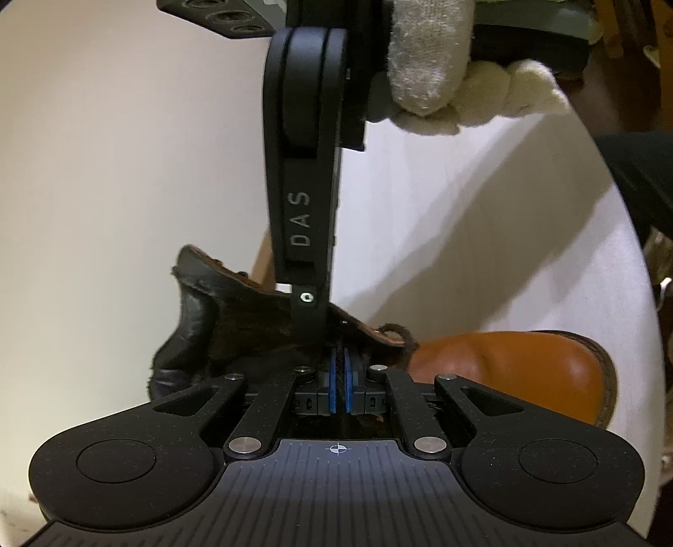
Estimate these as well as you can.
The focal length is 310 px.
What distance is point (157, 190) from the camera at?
About 1257 mm from the camera.
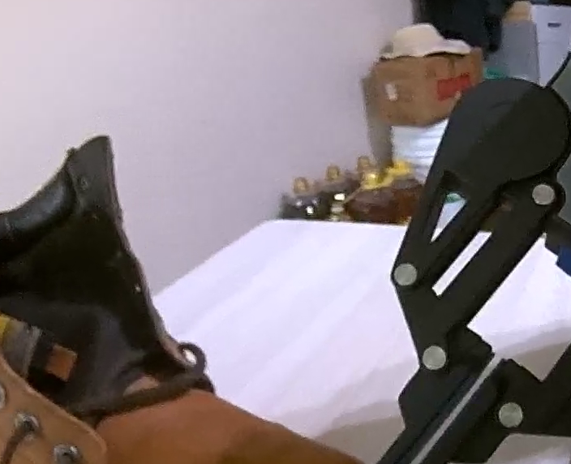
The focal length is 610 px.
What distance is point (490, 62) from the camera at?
About 2438 mm from the camera.
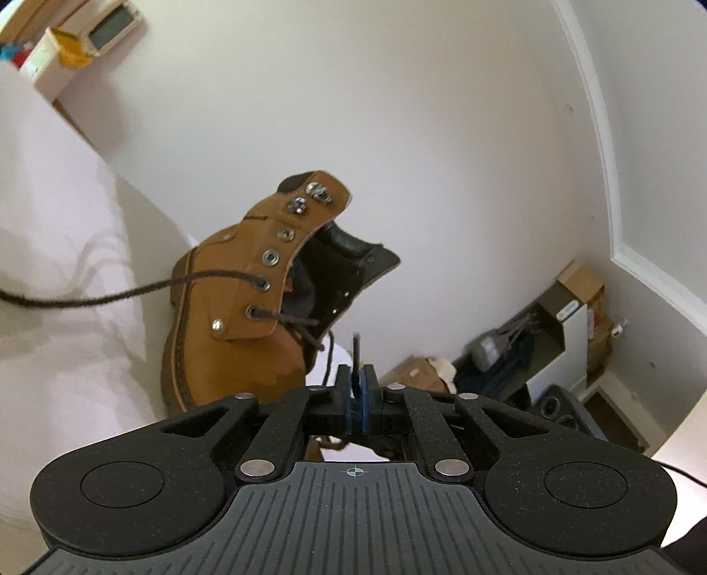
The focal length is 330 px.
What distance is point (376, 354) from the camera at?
About 2196 mm from the camera.
